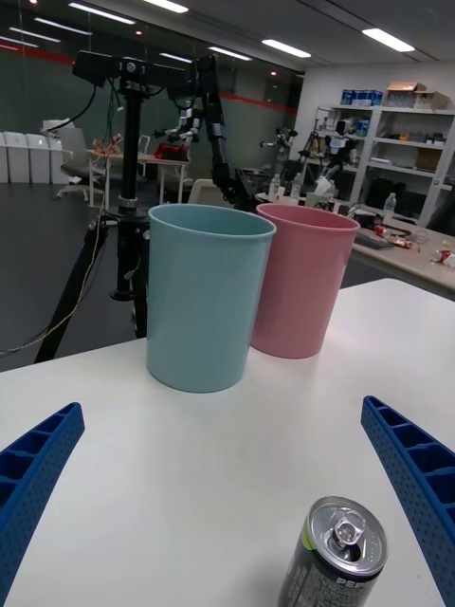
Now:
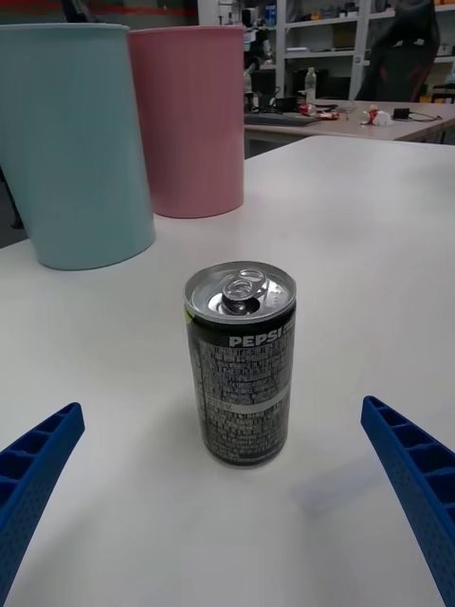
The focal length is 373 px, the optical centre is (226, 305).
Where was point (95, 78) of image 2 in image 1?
[245, 268]
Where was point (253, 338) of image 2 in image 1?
[354, 583]
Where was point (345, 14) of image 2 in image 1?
[432, 142]
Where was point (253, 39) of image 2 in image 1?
[342, 145]
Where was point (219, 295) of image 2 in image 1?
[330, 530]
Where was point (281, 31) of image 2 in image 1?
[368, 143]
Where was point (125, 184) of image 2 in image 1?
[239, 336]
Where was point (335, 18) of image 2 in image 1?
[421, 143]
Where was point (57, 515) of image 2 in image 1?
out of view
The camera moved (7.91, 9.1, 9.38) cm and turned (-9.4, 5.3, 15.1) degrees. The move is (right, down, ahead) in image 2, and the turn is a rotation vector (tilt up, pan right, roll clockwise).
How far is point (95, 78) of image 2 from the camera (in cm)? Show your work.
Match in image 1: (245, 268)
Lens distortion: small
Corrected for the turn = (245, 268) rotated by (9.4, -5.3, -15.1) degrees = (192, 206)
Shift in y = 206 - 78 = 128 px
Pixels from centre = 206 - 305 = -99 px
Depth = (focal length · move down - pixels from centre · move ahead) / shift = (373 · 9.1 - (-99) · 9.38) / 128 = (3394.3 - (-928.62)) / 128 = 4322.92 / 128 = 33.8 cm
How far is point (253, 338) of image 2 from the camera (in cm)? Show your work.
Match in image 1: (354, 583)
Lens distortion: small
Corrected for the turn = (354, 583) rotated by (9.4, -5.3, -15.1) degrees = (359, 459)
Shift in y = 459 - 338 = 121 px
Pixels from centre = 459 - 305 = 154 px
Depth = (focal length · move down - pixels from centre · move ahead) / shift = (373 · 9.1 - 154 · 9.38) / 121 = (3394.3 - 1444.52) / 121 = 1949.78 / 121 = 16.1 cm
